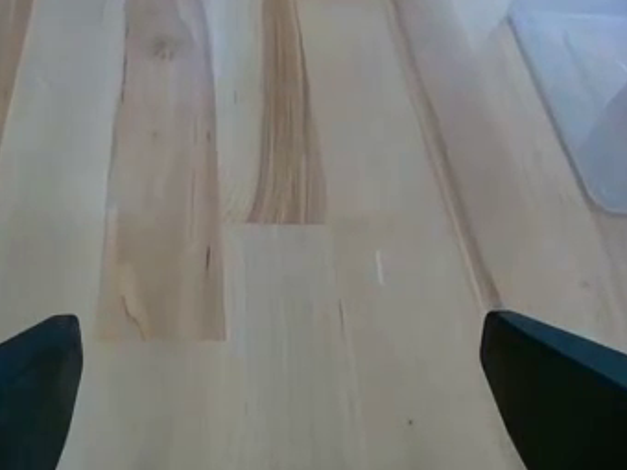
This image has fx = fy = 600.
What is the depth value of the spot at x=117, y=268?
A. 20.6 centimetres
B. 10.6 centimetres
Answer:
A
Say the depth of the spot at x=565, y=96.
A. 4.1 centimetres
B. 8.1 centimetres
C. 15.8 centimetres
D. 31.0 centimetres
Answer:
D
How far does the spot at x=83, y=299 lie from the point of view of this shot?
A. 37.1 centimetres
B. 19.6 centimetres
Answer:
B
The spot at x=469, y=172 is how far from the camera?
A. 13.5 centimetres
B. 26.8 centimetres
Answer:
B
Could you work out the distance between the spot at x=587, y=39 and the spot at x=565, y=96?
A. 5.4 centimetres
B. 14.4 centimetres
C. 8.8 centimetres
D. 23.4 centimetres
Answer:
A
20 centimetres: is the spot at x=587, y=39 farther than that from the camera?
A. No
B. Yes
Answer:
B
